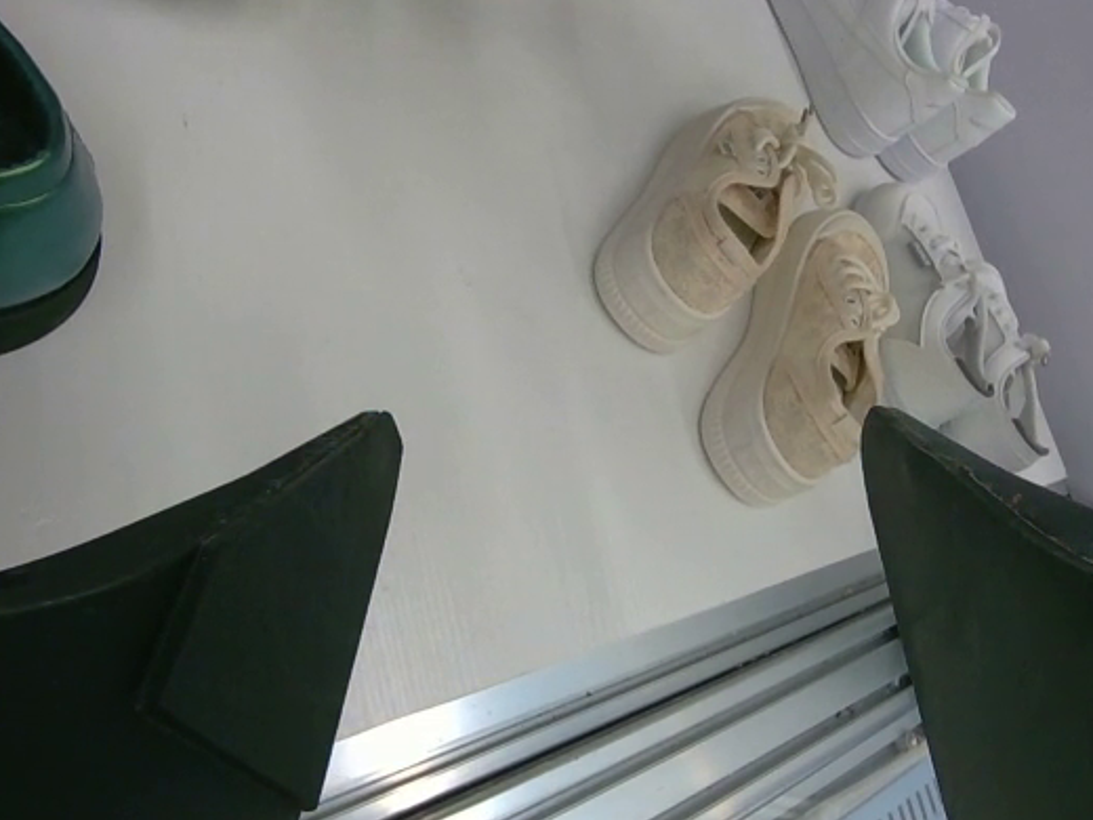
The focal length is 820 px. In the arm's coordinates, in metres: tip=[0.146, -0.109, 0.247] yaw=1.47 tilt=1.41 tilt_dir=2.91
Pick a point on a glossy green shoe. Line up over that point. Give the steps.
Glossy green shoe: pixel (19, 202)
Where the gripper would land: (255, 606)
Gap right in the picture ≈ -0.110 m
Gap up in the picture ≈ 0.084 m
Picture right, in the arm's axes = (cos(yaw), sin(yaw)) = (cos(1.47), sin(1.47)) = (0.101, 0.995)
Picture up, in the arm's axes = (-sin(yaw), cos(yaw)) = (-0.995, 0.101)
Move = gap right · picture right + gap up · picture up = -0.110 · (0.101, 0.995) + 0.084 · (-0.995, 0.101) = (-0.095, -0.101) m
New position = tip + move = (0.146, -0.109) + (-0.095, -0.101) = (0.051, -0.210) m
Distance to move = √((-0.095)² + (-0.101)²) = 0.139 m
Lined up before the move (within 0.02 m)? 0.139 ≥ 0.02, so no
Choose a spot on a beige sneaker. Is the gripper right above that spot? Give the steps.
Beige sneaker: pixel (734, 177)
Where the gripper would land: (255, 606)
Gap right in the picture ≈ 0.197 m
Gap up in the picture ≈ 0.252 m
Picture right, in the arm's axes = (cos(yaw), sin(yaw)) = (cos(1.47), sin(1.47)) = (0.101, 0.995)
Picture up, in the arm's axes = (-sin(yaw), cos(yaw)) = (-0.995, 0.101)
Move = gap right · picture right + gap up · picture up = 0.197 · (0.101, 0.995) + 0.252 · (-0.995, 0.101) = (-0.231, 0.221) m
New position = tip + move = (0.146, -0.109) + (-0.231, 0.221) = (-0.085, 0.112) m
Distance to move = √((-0.231)² + 0.221²) = 0.320 m
Lined up (within 0.02 m)? 0.320 ≥ 0.02, so no
